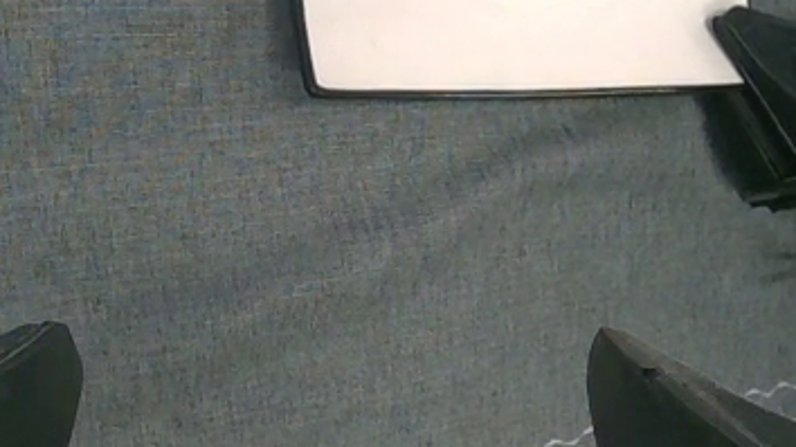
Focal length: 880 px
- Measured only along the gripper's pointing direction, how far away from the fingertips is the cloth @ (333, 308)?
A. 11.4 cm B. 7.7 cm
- A.
